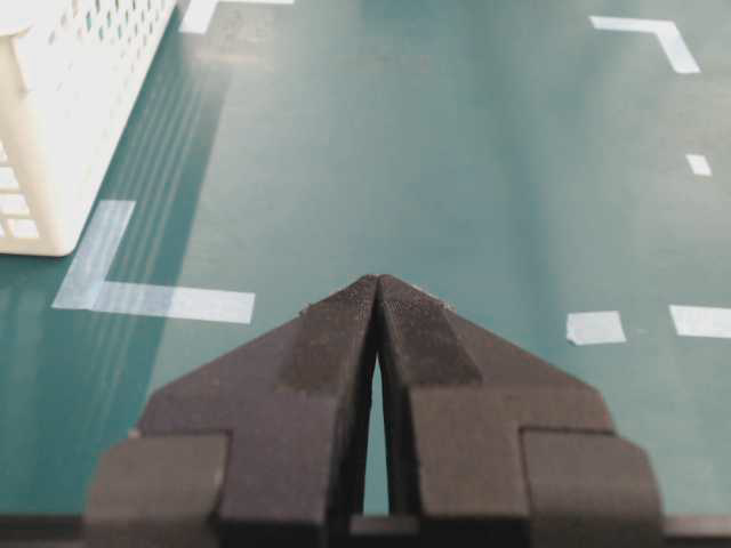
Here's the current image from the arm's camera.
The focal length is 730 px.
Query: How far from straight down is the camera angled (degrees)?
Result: ~43°
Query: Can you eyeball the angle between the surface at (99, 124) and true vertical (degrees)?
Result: ~3°
